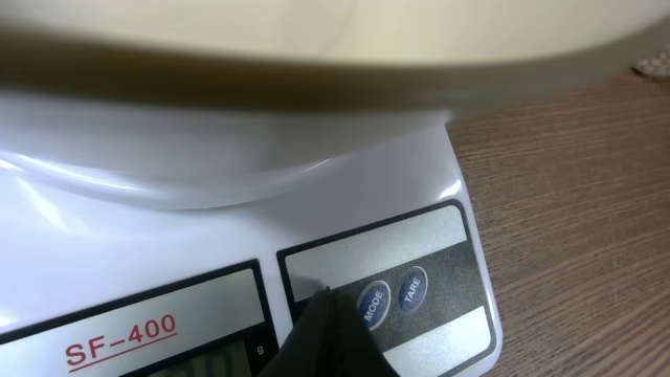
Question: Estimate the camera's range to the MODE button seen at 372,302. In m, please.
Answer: 0.103 m.

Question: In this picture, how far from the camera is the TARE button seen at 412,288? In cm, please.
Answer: 10.8 cm.

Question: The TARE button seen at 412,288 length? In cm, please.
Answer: 1.5 cm.

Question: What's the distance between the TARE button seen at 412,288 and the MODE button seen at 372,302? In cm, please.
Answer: 1.5 cm.

